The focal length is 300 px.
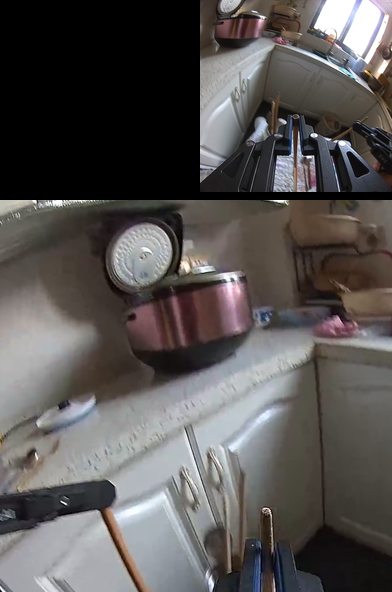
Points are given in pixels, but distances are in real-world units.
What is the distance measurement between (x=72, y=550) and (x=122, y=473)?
0.529 feet

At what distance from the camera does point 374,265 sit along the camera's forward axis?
102.2 cm

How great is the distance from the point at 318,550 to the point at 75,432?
3.015 ft

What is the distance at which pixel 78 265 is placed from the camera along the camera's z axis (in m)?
0.821

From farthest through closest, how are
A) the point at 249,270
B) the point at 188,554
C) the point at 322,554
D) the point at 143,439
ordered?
the point at 249,270 > the point at 322,554 > the point at 188,554 > the point at 143,439

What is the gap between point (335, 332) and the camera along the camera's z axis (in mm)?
762

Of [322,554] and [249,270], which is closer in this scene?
[322,554]

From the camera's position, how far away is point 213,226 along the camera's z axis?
1085 mm

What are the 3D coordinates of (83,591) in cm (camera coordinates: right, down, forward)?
(-23.0, 33.9, 45.8)

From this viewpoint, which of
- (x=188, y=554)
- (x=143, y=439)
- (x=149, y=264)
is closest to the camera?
(x=143, y=439)

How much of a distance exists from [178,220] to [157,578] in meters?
0.947

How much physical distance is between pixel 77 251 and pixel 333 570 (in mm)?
1338

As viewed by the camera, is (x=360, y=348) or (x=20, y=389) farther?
(x=20, y=389)

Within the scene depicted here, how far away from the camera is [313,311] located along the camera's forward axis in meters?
0.976

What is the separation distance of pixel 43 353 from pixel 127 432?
0.504m

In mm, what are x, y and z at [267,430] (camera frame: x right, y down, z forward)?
(172, 81, 724)

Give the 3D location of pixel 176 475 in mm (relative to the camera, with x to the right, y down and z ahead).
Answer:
(-38, 149, 571)

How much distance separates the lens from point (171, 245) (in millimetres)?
855

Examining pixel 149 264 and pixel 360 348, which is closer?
pixel 360 348

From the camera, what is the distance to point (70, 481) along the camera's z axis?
420 millimetres

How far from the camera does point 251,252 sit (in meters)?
1.207

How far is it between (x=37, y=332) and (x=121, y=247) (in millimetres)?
320

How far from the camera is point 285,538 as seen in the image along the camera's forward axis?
0.861 m
